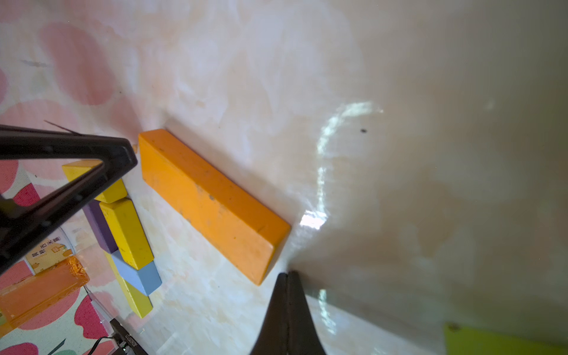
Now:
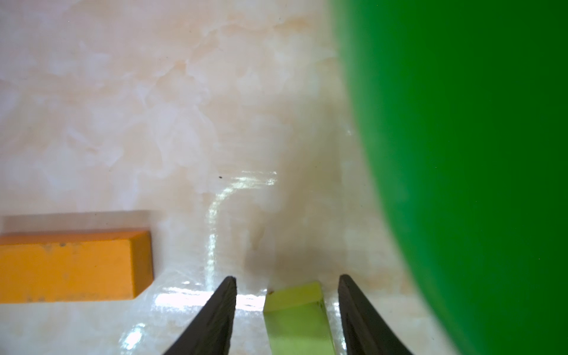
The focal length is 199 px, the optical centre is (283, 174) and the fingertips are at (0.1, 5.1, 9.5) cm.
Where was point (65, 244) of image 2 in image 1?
[213, 199]
